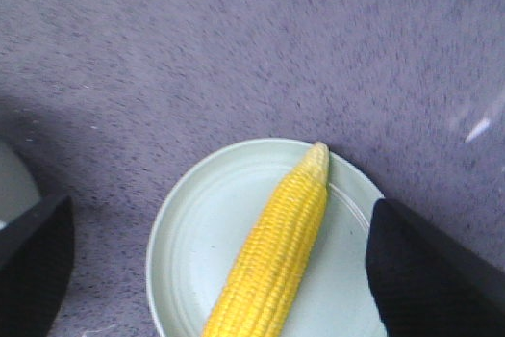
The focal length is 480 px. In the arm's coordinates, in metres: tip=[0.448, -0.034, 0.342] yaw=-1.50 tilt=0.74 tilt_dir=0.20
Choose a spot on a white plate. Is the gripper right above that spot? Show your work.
White plate: pixel (209, 214)
Going straight down, the gripper lands at: (255, 272)
Error right in the picture ≈ -0.040 m
Error up in the picture ≈ 0.048 m
Picture right, in the arm's axes = (cos(yaw), sin(yaw)) = (cos(-1.50), sin(-1.50)) = (0.071, -0.997)
Picture up, in the arm's axes = (-sin(yaw), cos(yaw)) = (0.997, 0.071)
Move = error right × picture right + error up × picture up = -0.040 × (0.071, -0.997) + 0.048 × (0.997, 0.071) = (0.045, 0.043) m
Target = tip + move = (0.448, -0.034) + (0.045, 0.043) = (0.493, 0.009) m
Distance to move = √(0.045² + 0.043²) = 0.062 m
Lined up (within 0.02 m)? 0.062 ≥ 0.02, so no
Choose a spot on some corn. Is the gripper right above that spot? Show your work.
Corn: pixel (247, 318)
Going straight down, the gripper lands at: (255, 272)
Error right in the picture ≈ -0.005 m
Error up in the picture ≈ -0.029 m
Picture right, in the arm's axes = (cos(yaw), sin(yaw)) = (cos(-1.50), sin(-1.50)) = (0.071, -0.997)
Picture up, in the arm's axes = (-sin(yaw), cos(yaw)) = (0.997, 0.071)
Move = error right × picture right + error up × picture up = -0.005 × (0.071, -0.997) + (-0.029) × (0.997, 0.071) = (-0.029, 0.003) m
Target = tip + move = (0.448, -0.034) + (-0.029, 0.003) = (0.419, -0.031) m
Distance to move = √((-0.029)² + 0.003²) = 0.029 m
Lined up (within 0.02 m)? 0.029 ≥ 0.02, so no
